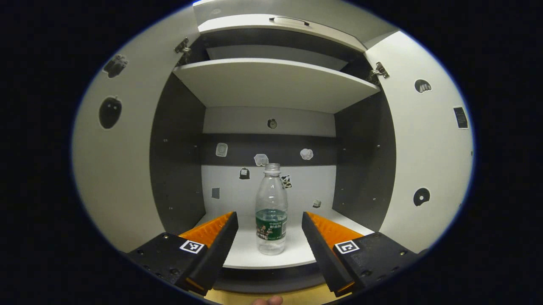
Can you measure point (372, 126) to point (296, 93), in metres?
about 0.236 m

Estimate depth: point (372, 126). In metres, please.
about 0.284 m

Determine whether point (362, 108) is positioned at a distance of less than 0.16 m from the camera.
no

